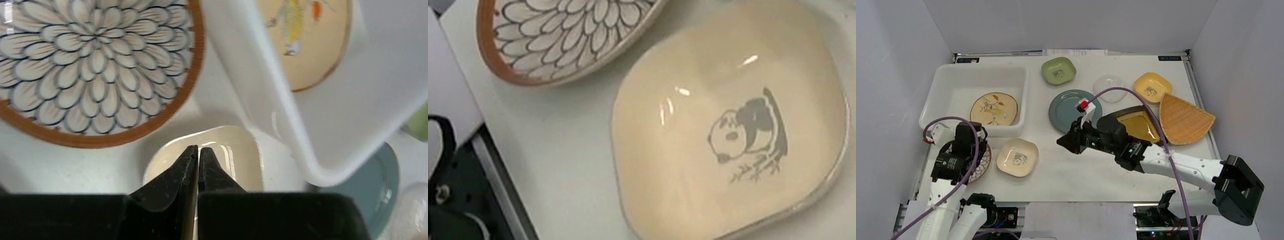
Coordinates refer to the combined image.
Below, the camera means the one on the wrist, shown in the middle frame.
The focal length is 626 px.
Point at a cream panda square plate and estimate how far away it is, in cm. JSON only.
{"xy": [730, 123], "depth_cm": 38.6}
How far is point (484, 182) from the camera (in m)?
0.48
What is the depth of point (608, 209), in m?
0.42
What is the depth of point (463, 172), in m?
0.49
